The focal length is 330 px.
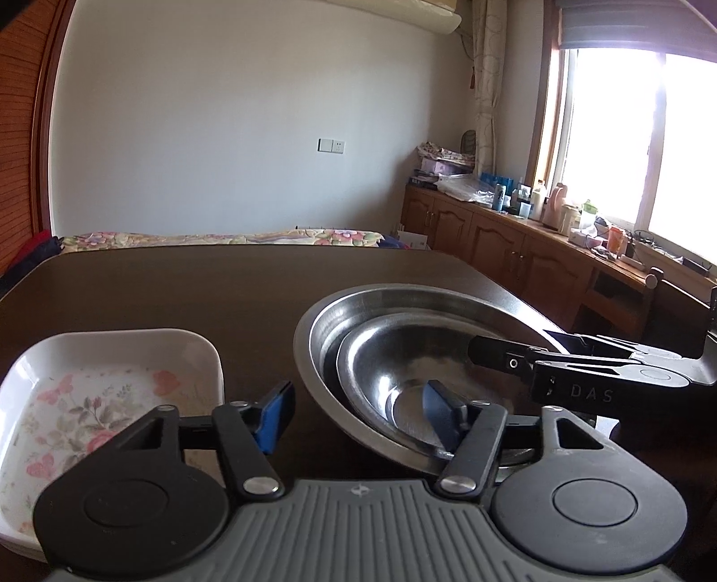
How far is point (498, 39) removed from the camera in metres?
1.490

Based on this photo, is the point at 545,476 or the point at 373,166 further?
the point at 373,166

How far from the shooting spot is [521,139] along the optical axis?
165.7 cm

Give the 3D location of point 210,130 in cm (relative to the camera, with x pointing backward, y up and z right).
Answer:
(-160.7, 106.9, -89.4)

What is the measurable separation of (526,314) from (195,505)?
41.8 centimetres

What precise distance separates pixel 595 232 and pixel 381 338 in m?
1.395

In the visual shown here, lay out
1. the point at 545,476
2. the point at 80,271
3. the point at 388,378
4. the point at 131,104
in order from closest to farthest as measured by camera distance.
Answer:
1. the point at 545,476
2. the point at 388,378
3. the point at 80,271
4. the point at 131,104

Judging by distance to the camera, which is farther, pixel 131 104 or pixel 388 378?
pixel 131 104

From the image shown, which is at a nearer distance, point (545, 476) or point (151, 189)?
point (545, 476)

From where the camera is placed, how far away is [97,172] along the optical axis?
1.412 meters

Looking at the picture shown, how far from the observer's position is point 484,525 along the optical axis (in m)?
0.048

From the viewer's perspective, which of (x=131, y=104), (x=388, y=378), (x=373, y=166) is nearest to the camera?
(x=388, y=378)

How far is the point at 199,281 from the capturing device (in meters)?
0.325

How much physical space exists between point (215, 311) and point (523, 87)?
2.184 metres

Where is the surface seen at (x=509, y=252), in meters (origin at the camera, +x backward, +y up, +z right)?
(-1.436, 0.279, 0.676)

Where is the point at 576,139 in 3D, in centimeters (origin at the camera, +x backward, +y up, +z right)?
(-143.3, 98.8, 121.4)

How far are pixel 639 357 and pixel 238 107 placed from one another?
2105 millimetres

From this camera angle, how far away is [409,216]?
2.222m

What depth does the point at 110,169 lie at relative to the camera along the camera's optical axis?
1.446m

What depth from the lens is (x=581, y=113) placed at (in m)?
1.356

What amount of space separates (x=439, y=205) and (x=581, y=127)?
3.357 ft

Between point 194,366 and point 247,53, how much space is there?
6.839 feet

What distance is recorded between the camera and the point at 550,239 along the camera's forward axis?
1.213m
